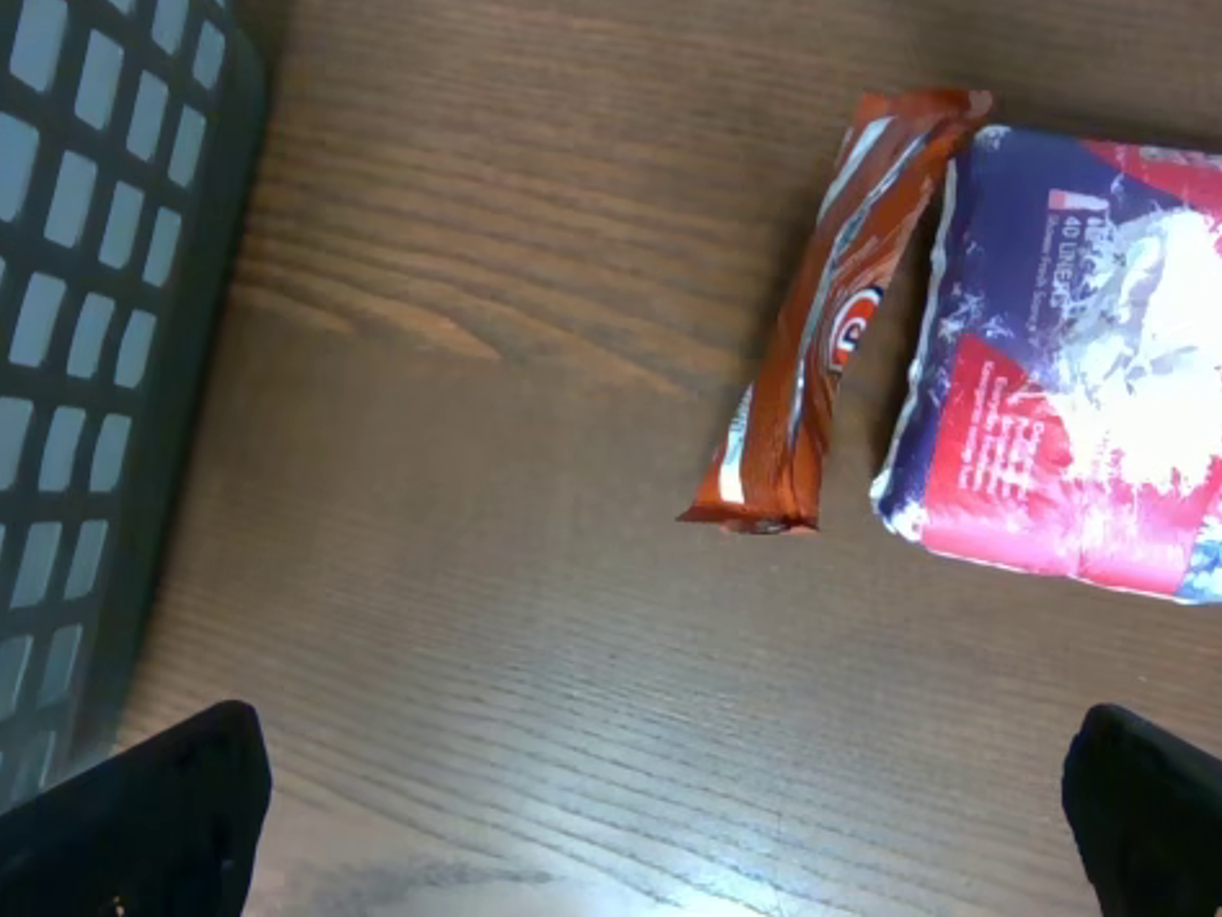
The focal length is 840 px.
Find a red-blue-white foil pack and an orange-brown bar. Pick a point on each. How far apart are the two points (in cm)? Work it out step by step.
Red-blue-white foil pack: pixel (1117, 455), depth ≈ 23.9 cm
Orange-brown bar: pixel (755, 494), depth ≈ 26.8 cm
Offset across the image ≈ 10.1 cm
Depth offset = 26.8 - 23.9 = 2.9 cm
Straight-line distance = √(offset across the image² + depth offset²) = √(10.1² + 2.9²) = 10.5 cm
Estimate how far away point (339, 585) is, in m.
0.329
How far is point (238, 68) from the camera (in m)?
0.318
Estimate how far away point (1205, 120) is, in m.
0.304
